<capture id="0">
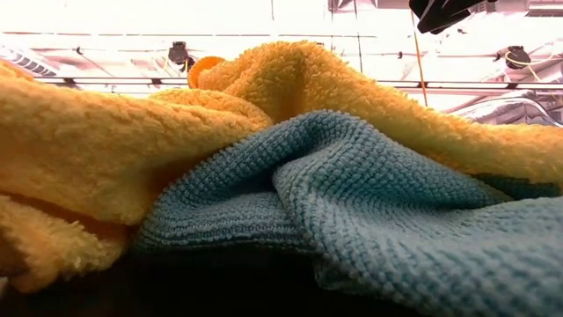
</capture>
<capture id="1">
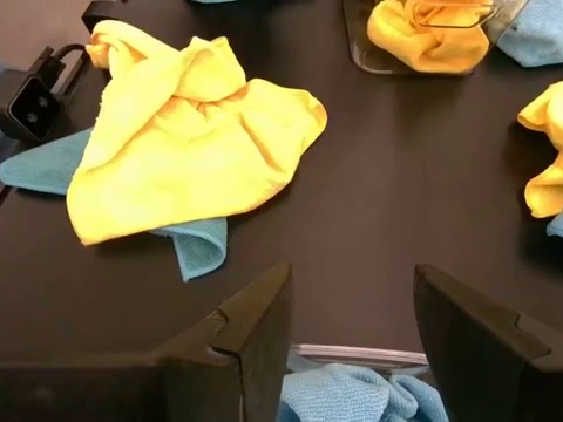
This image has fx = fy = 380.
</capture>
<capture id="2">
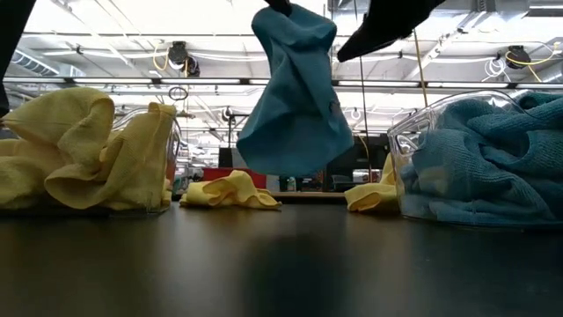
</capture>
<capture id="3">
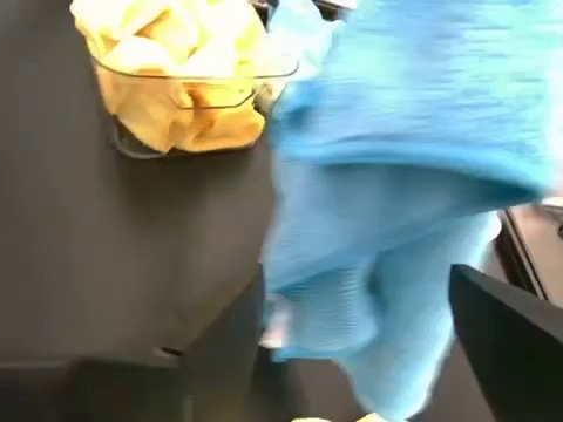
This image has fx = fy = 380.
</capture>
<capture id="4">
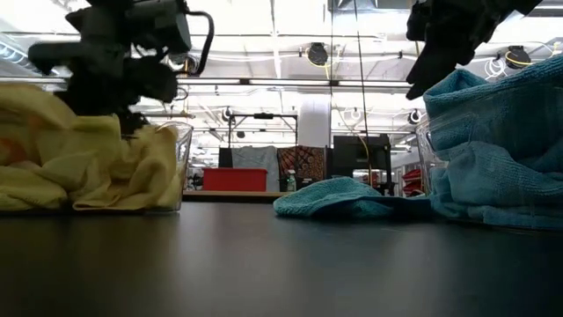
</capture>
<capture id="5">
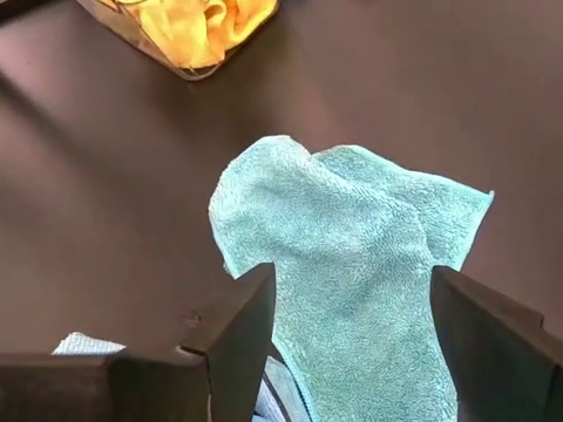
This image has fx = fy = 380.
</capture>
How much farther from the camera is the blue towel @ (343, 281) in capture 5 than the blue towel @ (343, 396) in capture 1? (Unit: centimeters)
8.3
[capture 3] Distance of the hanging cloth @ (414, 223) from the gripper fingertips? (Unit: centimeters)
2.2
